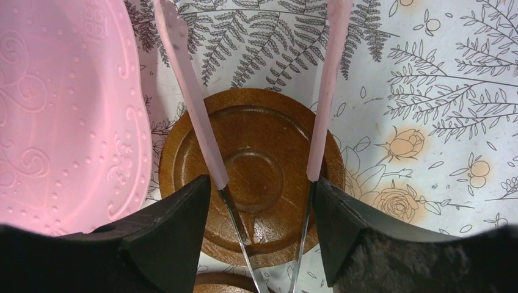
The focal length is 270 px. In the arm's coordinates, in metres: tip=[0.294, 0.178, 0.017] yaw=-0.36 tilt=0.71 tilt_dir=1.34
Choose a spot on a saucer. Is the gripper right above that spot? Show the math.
Saucer: at (269, 113)
Spot straight below the gripper: (261, 178)
Offset right in the picture ≈ 0.005 m
Offset up in the picture ≈ 0.038 m
Picture right, in the arm's axes = (cos(yaw), sin(yaw)) = (cos(-0.36), sin(-0.36)) = (0.936, -0.352)
Picture up, in the arm's axes = (-sin(yaw), cos(yaw)) = (0.352, 0.936)
Move = offset right × picture right + offset up × picture up = 0.005 × (0.936, -0.352) + 0.038 × (0.352, 0.936) = (0.018, 0.034) m
Goal = tip + move = (0.294, 0.178) + (0.018, 0.034) = (0.312, 0.212) m
Length of the move = √(0.018² + 0.034²) = 0.038 m
Lined up (within 0.02 m)? 0.038 ≥ 0.02, so no
